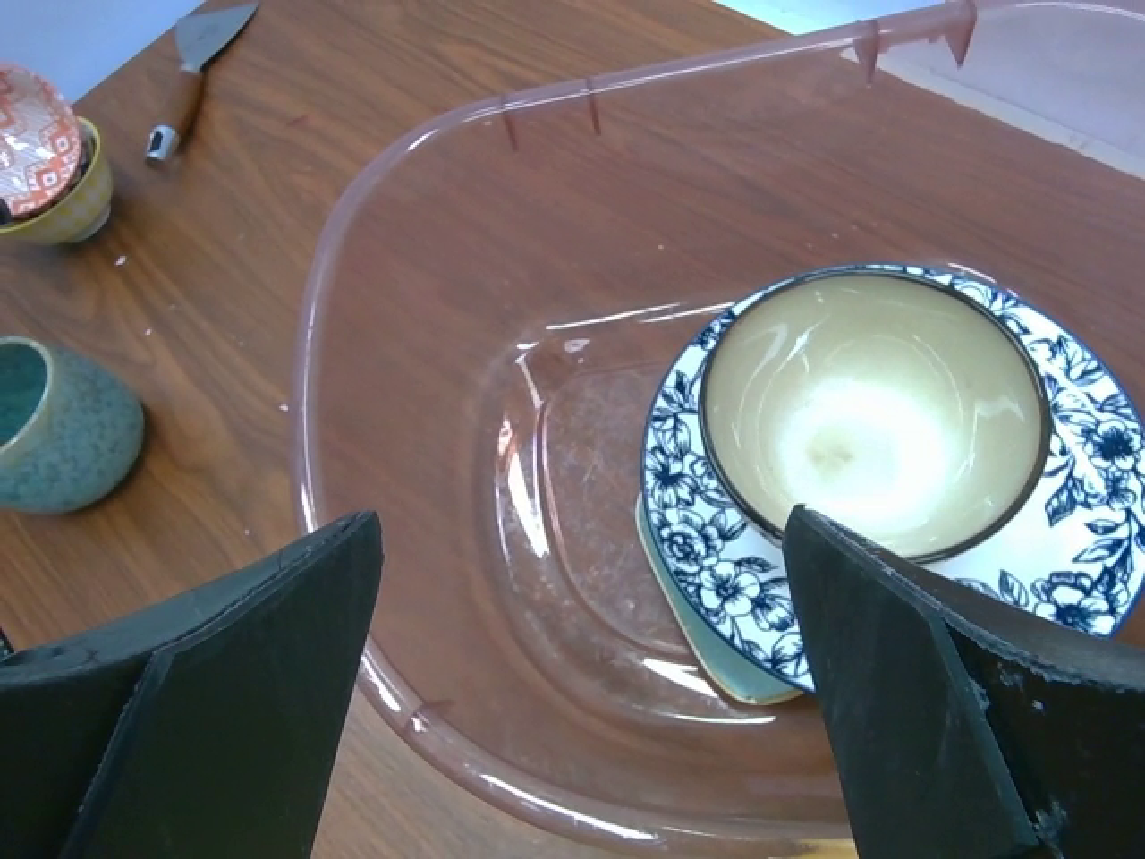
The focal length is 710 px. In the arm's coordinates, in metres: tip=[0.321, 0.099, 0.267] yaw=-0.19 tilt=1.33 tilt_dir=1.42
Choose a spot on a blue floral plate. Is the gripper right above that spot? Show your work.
Blue floral plate: pixel (1063, 562)
Spot straight below the gripper: (662, 679)
Gap right in the image ≈ 0.174 m
Gap up in the image ≈ 0.032 m
Image right, in the arm's axes = (cos(yaw), sin(yaw)) = (cos(-0.19), sin(-0.19)) = (0.982, -0.189)
Image up, in the arm's axes = (-sin(yaw), cos(yaw)) = (0.189, 0.982)
Move = gap right × image right + gap up × image up = 0.174 × (0.982, -0.189) + 0.032 × (0.189, 0.982) = (0.177, -0.001) m
Target = tip + move = (0.321, 0.099) + (0.177, -0.001) = (0.498, 0.098) m
Distance to move = √(0.177² + (-0.001)²) = 0.177 m
Lined up (within 0.02 m)? 0.177 ≥ 0.02, so no
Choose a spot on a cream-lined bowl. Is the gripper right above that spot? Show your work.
Cream-lined bowl: pixel (868, 398)
Spot straight below the gripper: (662, 679)
Gap right in the image ≈ 0.105 m
Gap up in the image ≈ 0.108 m
Image right, in the arm's axes = (cos(yaw), sin(yaw)) = (cos(-0.19), sin(-0.19)) = (0.982, -0.189)
Image up, in the arm's axes = (-sin(yaw), cos(yaw)) = (0.189, 0.982)
Move = gap right × image right + gap up × image up = 0.105 × (0.982, -0.189) + 0.108 × (0.189, 0.982) = (0.124, 0.086) m
Target = tip + move = (0.321, 0.099) + (0.124, 0.086) = (0.445, 0.185) m
Distance to move = √(0.124² + 0.086²) = 0.151 m
Lined up (within 0.02 m)? 0.151 ≥ 0.02, so no
